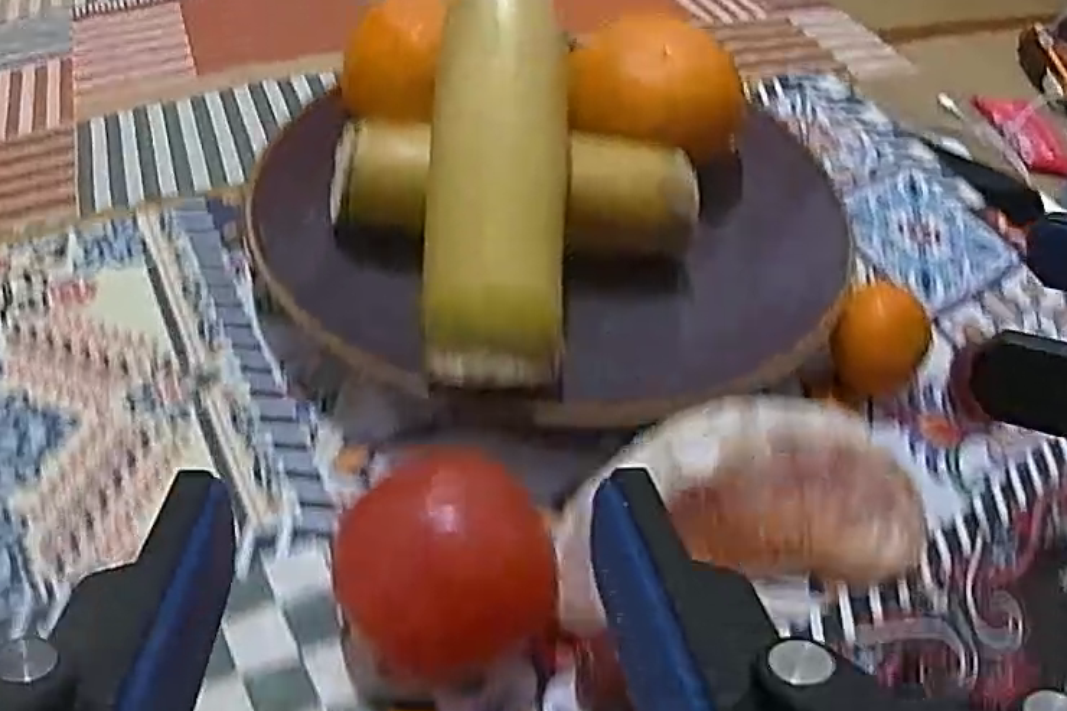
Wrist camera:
Prompt: Which vertical direction in the frame gets the dark round plate seen at (x=731, y=316) over to the red tomato-like fruit seen at (x=443, y=557)?
A) down
B) up
Response: A) down

Prompt: Does the red tomato-like fruit seen at (x=443, y=557) appear to the left or to the right of the dark round plate seen at (x=731, y=316) in the frame?
A) right
B) left
Response: B) left

Prompt: Against the dark round plate seen at (x=731, y=316) as a reference, what is the depth of the red tomato-like fruit seen at (x=443, y=557) relative to the camera? Pick farther or closer.
A) closer
B) farther
Response: A) closer

Prompt: Would a 2.4 in gap between the fingers be wide enough for the red tomato-like fruit seen at (x=443, y=557)?
A) Yes
B) No
Response: A) Yes

